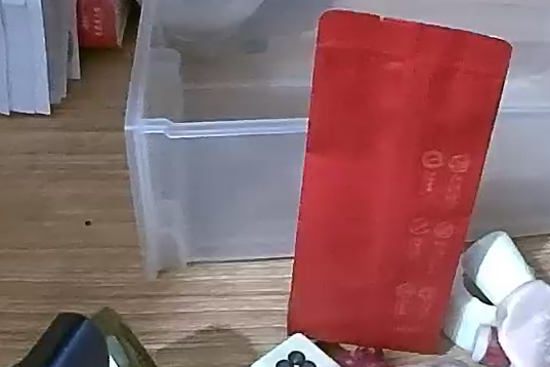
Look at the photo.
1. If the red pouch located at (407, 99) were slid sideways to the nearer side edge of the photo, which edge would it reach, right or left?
right
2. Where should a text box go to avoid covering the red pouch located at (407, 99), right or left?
left
